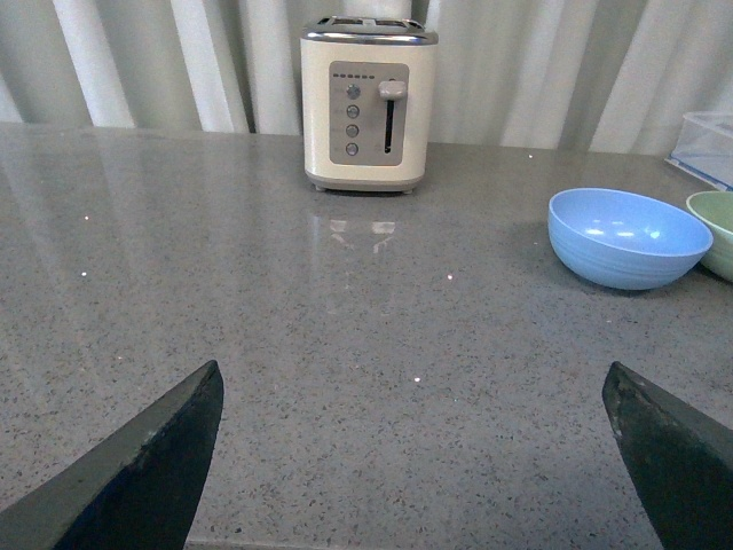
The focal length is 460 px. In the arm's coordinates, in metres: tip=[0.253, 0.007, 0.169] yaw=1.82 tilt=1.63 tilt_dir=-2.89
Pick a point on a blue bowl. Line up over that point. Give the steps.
Blue bowl: at (649, 257)
Going straight down, the gripper lands: below the image
Error right in the image ~ 0.214 m
Error up in the image ~ 0.241 m
Image right, in the arm's axes = (cos(yaw), sin(yaw)) = (cos(1.82), sin(1.82)) = (-0.247, 0.969)
Image up, in the arm's axes = (-sin(yaw), cos(yaw)) = (-0.969, -0.247)
Move = error right * image right + error up * image up = 0.214 * (-0.247, 0.969) + 0.241 * (-0.969, -0.247) = (-0.286, 0.148) m
Target = tip + move = (0.253, 0.007) + (-0.286, 0.148) = (-0.033, 0.155) m
Length of the move = sqrt((-0.286)**2 + 0.148**2) = 0.322 m
Lined up to begin with (within 0.02 m)? 0.322 >= 0.02, so no
